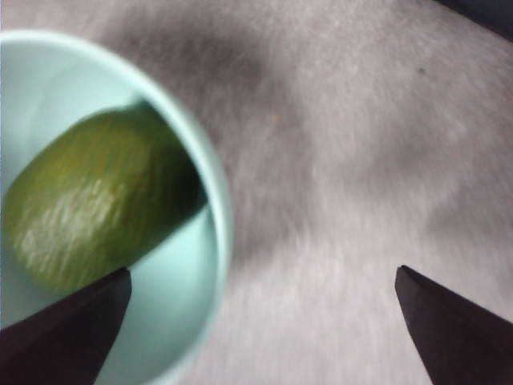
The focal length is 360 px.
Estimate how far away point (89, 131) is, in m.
0.12
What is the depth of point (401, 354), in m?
0.16
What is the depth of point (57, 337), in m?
0.09
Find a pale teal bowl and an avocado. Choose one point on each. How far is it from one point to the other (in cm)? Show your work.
Pale teal bowl: at (59, 78), depth ≈ 12.3 cm
Avocado: at (102, 196), depth ≈ 11.0 cm
Offset in the image plane ≈ 4.5 cm
Depth offset = 12.3 - 11.0 = 1.3 cm
Straight-line distance = √(offset in the image plane² + depth offset²) = √(4.5² + 1.3²) = 4.7 cm
